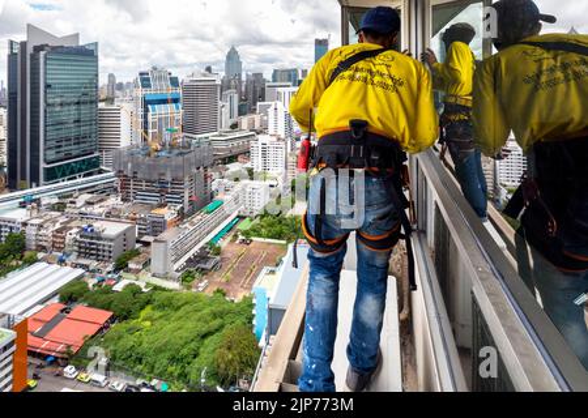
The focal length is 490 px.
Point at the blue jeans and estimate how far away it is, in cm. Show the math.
Location: (328, 278)
Edges: (328, 391), (362, 179)
Size in pixels = √((362 − 328)² + (391 − 179)²) = 215 px
Real size ≈ 95.2 cm
Distance from the camera = focal length × real size ÷ size in pixels = 490 × 95.2 ÷ 215 = 217.0 cm
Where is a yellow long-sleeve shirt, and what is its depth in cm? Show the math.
Location: (371, 97)
Edges: (301, 86), (434, 107)
Size in pixels = √((434 − 301)² + (107 − 86)²) = 135 px
Real size ≈ 56.2 cm
Distance from the camera = focal length × real size ÷ size in pixels = 490 × 56.2 ÷ 135 = 204.0 cm
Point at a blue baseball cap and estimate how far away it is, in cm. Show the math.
Location: (380, 21)
Edges: (361, 24), (399, 18)
Size in pixels = √((399 − 361)² + (24 − 18)²) = 38 px
Real size ≈ 17.0 cm
Distance from the camera = focal length × real size ÷ size in pixels = 490 × 17.0 ÷ 38 = 219.2 cm
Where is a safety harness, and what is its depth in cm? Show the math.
Location: (370, 161)
Edges: (349, 59), (412, 289)
Size in pixels = √((412 − 349)² + (289 − 59)²) = 238 px
Real size ≈ 96.5 cm
Distance from the camera = focal length × real size ÷ size in pixels = 490 × 96.5 ÷ 238 = 198.7 cm
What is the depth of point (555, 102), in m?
1.50
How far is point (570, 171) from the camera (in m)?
1.47
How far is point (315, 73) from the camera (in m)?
2.17
